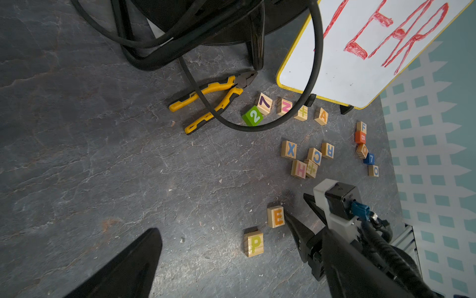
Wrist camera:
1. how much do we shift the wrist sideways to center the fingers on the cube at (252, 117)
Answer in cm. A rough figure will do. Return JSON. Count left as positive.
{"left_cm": -2}
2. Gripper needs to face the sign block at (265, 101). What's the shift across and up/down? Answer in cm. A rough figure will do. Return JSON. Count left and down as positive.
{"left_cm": -5, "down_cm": -1}
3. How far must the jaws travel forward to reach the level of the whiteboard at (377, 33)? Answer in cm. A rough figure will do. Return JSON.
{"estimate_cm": 30}
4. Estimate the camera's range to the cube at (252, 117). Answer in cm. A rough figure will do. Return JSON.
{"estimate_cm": 30}
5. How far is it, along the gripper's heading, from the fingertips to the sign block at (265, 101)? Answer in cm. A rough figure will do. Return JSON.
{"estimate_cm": 26}
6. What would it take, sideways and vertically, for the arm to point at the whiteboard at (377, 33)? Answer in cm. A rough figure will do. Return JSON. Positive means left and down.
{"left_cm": -26, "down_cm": -12}
